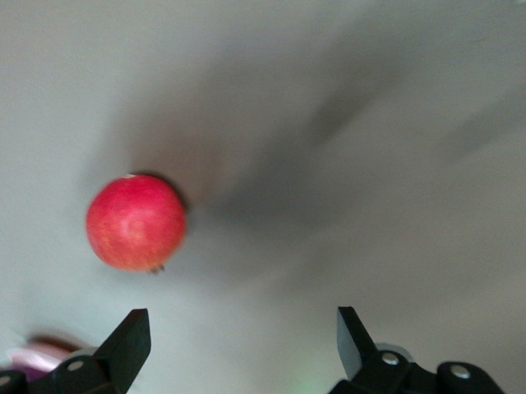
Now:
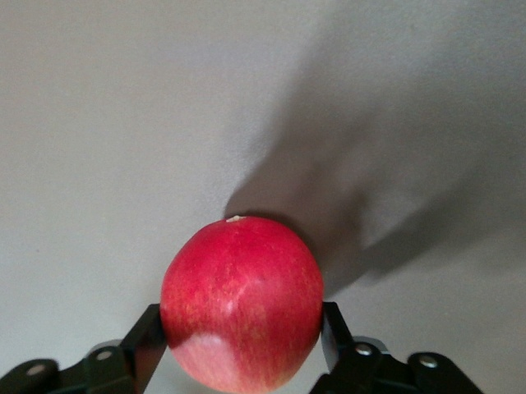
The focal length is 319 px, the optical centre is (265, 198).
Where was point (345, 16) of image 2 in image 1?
[184, 78]
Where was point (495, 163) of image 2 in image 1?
[252, 161]
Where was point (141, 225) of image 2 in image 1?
[60, 164]
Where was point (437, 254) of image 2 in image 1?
[231, 200]
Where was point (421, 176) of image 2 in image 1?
[222, 162]
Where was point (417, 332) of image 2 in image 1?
[225, 239]
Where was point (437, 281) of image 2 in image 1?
[232, 214]
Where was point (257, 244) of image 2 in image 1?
[134, 187]
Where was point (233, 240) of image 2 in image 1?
[121, 183]
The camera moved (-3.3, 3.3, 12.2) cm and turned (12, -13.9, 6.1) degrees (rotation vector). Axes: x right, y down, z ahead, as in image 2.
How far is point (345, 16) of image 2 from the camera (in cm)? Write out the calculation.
Same point in image 1: (184, 78)
Lens distortion: small
Without the rotation = (184, 78) rotated by (-12, 13.9, -6.1) degrees = (257, 157)
Disparity in y = 157 - 16 = 141 px
Pixels from centre = 157 - 198 = -41 px
Depth = (focal length * move down - pixels from centre * move ahead) / disparity = (319 * 3.3 - (-41) * 12.2) / 141 = (1052.7 - (-500.2)) / 141 = 1552.9 / 141 = 11.0 cm
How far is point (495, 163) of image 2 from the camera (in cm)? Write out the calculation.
Same point in image 1: (252, 161)
Lens distortion: small
Without the rotation = (252, 161) rotated by (-12, 13.9, -6.1) degrees = (330, 226)
Disparity in x = 330 - 495 = -165 px
Pixels from centre = 330 - 265 = 65 px
Depth = (focal length * move right - pixels from centre * move ahead) / disparity = (319 * (-3.3) - 65 * 12.2) / (-165) = (-1052.7 - 793) / (-165) = -1845.7 / (-165) = 11.2 cm
